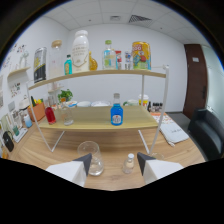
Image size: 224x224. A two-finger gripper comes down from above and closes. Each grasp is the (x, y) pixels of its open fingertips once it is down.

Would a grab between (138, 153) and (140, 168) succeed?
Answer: No

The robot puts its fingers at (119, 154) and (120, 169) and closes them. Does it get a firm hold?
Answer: No

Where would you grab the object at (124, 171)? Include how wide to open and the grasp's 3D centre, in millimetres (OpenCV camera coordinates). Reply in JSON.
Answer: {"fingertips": [[119, 162], [139, 160]], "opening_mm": 67, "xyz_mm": [56, 157, 244]}

